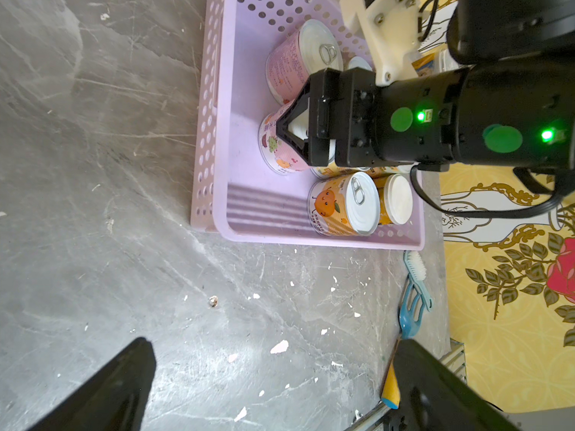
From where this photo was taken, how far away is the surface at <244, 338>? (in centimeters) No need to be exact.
27 centimeters
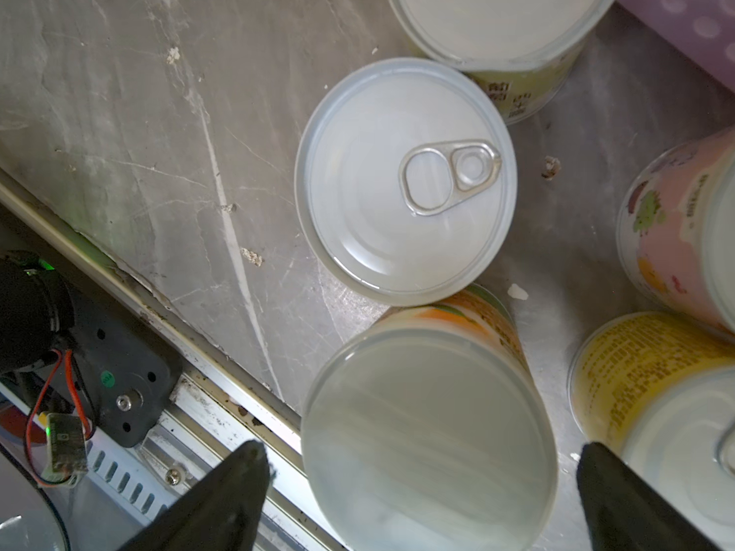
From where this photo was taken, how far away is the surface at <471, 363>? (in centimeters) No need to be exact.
9 centimeters
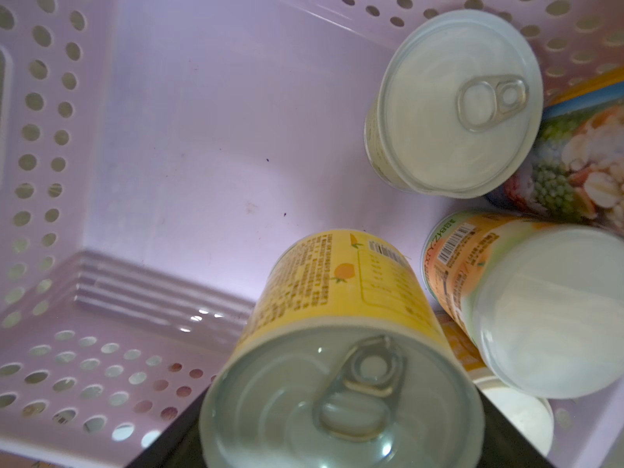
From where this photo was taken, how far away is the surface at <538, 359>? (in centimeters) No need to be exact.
11 centimeters
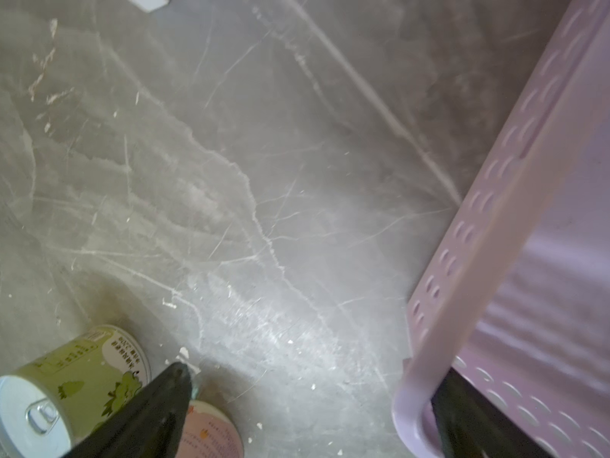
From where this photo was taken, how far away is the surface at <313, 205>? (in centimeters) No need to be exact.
17 centimeters
